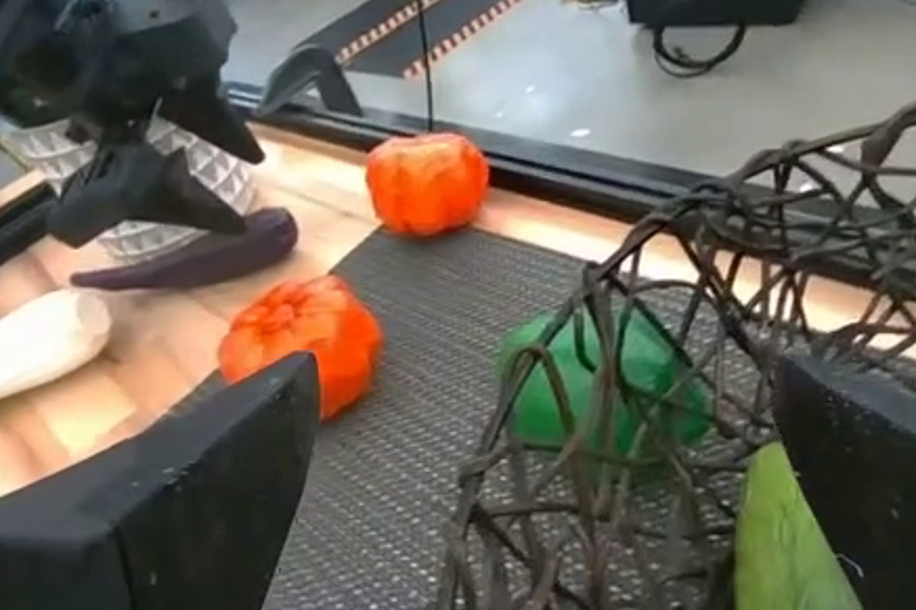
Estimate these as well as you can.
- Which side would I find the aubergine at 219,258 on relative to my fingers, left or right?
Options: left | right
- left
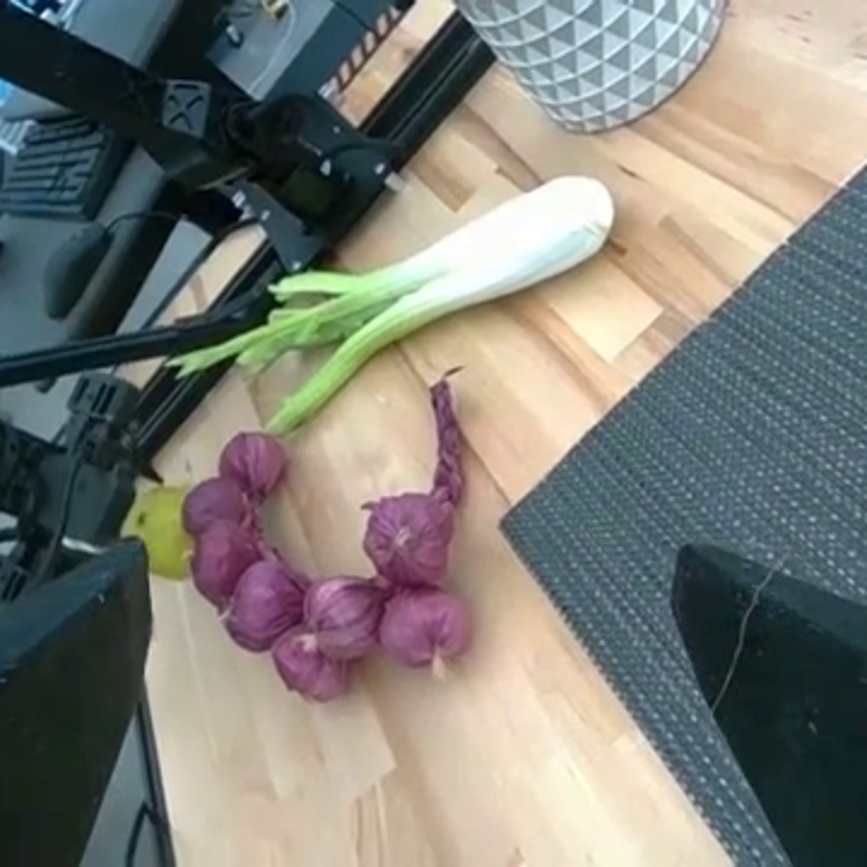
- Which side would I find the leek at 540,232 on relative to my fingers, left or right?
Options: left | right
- right
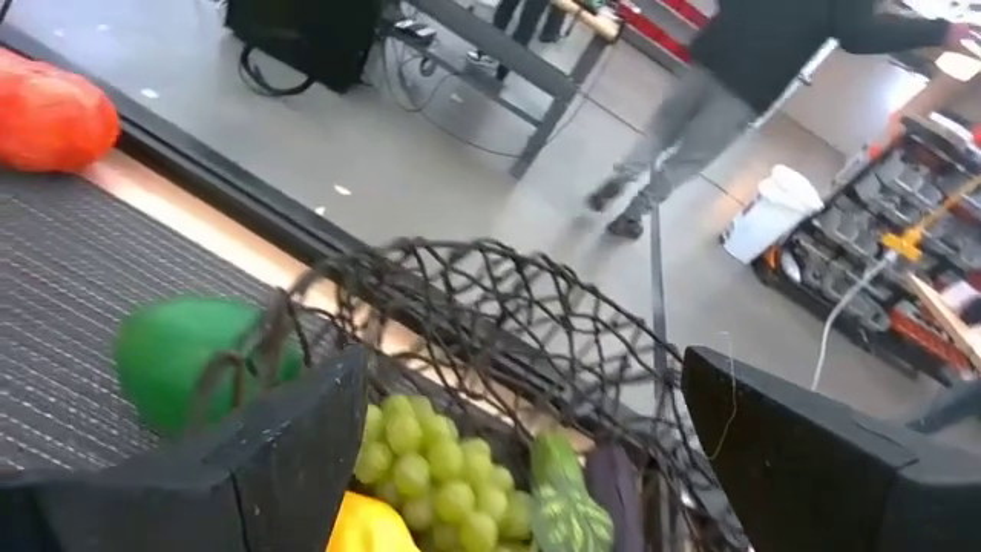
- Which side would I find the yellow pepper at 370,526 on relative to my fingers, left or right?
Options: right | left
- left
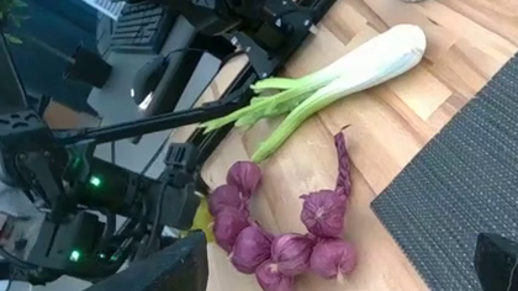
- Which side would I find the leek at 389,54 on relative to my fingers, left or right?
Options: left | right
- right
